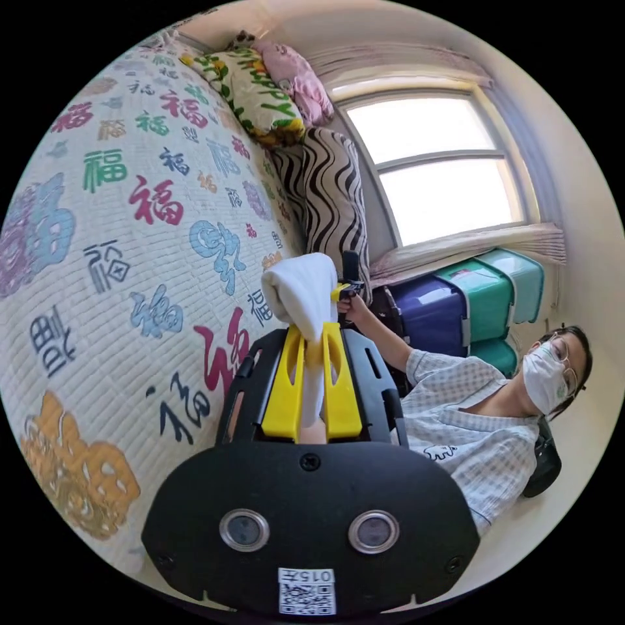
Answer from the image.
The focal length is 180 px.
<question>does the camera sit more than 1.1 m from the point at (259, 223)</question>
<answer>no</answer>
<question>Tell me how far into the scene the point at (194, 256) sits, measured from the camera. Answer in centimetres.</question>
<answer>Looks like 30.9 cm.</answer>
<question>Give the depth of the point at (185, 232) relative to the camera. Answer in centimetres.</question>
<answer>Maybe 28.7 cm.</answer>
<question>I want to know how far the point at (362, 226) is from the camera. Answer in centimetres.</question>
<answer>Looks like 91.6 cm.</answer>
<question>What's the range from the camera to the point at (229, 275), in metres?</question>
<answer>It's roughly 0.398 m from the lens.</answer>
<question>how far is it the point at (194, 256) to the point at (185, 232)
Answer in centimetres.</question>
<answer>They're about 5.6 cm apart.</answer>
